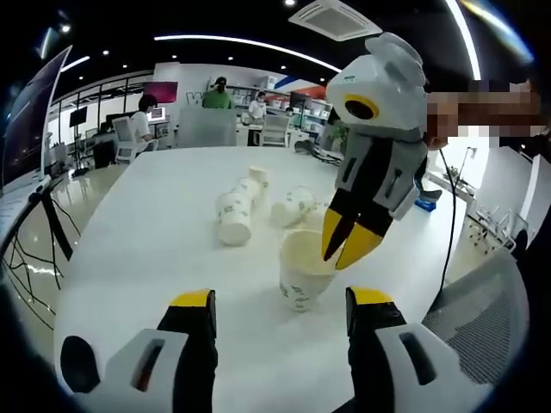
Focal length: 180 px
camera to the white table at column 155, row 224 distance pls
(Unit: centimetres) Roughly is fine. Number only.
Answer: 32
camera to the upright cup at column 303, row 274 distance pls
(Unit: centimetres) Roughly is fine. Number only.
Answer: 17
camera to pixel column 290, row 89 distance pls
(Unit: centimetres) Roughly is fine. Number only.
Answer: 461
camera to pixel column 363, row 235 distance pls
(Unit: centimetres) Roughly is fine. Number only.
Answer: 14
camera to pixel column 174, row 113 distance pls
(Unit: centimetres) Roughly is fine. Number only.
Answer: 337
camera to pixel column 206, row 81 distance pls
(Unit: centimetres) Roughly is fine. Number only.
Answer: 347
